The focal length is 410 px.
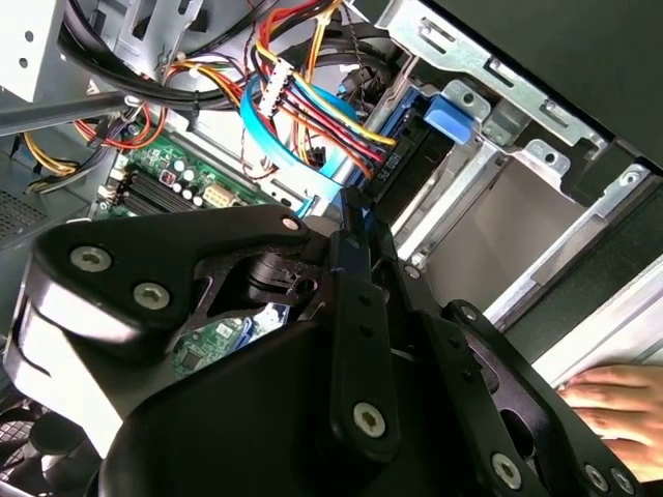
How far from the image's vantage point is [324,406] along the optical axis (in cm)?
6.7

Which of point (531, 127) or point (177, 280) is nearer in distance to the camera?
point (177, 280)

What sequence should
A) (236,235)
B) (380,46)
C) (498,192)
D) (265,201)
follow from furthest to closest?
(265,201), (498,192), (380,46), (236,235)

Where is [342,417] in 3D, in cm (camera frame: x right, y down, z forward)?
(0.2, 2.6, 6.2)

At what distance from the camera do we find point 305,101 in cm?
14.3

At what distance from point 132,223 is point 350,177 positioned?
98mm

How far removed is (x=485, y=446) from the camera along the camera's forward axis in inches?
2.70

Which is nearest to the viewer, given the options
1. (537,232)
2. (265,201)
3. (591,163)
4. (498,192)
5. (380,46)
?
(591,163)

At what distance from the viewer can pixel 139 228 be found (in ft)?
0.275

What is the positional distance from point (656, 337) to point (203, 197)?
0.389 m

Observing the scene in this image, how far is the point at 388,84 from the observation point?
9.88 inches

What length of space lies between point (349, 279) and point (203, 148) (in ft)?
0.834

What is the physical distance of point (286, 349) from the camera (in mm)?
81

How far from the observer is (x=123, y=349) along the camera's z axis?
0.224 feet

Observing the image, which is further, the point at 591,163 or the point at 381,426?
the point at 591,163

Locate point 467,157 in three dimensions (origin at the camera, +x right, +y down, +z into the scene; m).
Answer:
(0.052, -0.033, 0.154)

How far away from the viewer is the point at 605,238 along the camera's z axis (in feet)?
0.452

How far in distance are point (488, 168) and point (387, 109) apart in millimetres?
169

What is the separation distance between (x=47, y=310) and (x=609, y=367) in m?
0.421

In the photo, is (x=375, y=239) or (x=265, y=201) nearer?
(x=375, y=239)

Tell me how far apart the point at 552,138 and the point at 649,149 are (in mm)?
27

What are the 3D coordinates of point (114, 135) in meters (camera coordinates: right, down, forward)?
(-0.155, -0.080, 0.293)

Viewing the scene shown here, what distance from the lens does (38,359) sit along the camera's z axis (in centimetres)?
7.4
